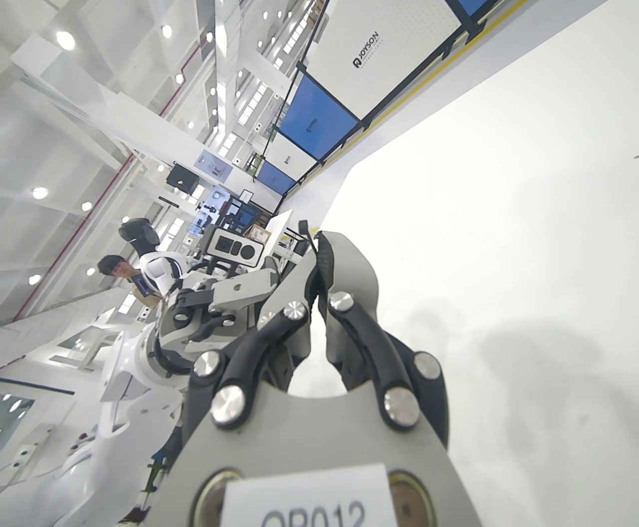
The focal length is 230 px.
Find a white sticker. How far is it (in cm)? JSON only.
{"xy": [353, 496], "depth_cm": 4.5}
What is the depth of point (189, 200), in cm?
506.3
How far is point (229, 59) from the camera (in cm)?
481.4
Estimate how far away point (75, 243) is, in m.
4.511
